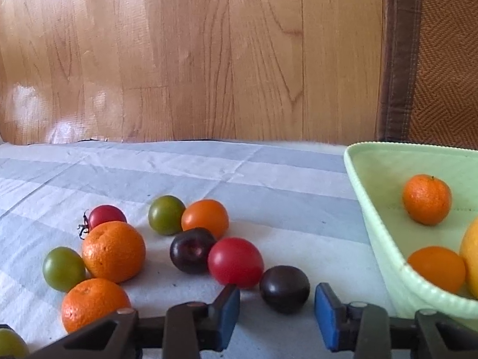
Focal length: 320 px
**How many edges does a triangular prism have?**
A triangular prism has nine edges.

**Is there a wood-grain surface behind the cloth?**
Yes, a wood-grain surface runs along the back.

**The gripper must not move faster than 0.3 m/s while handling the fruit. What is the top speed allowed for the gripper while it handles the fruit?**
The gripper may move at up to 0.3 m/s.

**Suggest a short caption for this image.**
Gripper among colourful round produce

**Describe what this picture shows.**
A dark gripper reaches over a striped cloth scattered with small round produce in several colours, beside a pale container with more fruit in it.

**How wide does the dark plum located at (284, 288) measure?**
About 2.6 cm.

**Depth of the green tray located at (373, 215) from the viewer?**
About 14.2 cm.

